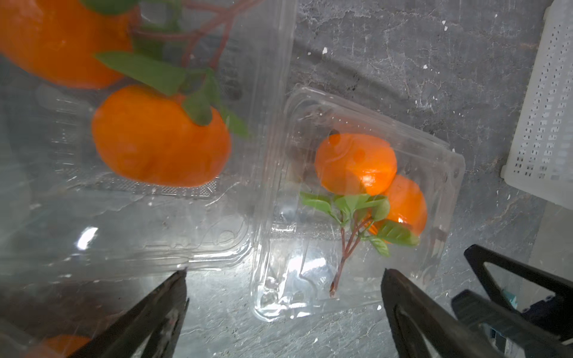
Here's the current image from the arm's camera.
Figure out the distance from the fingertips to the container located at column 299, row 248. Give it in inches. around 4.4 inches
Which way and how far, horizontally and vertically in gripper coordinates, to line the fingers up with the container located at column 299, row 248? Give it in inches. 0.6 inches right and 2.7 inches down
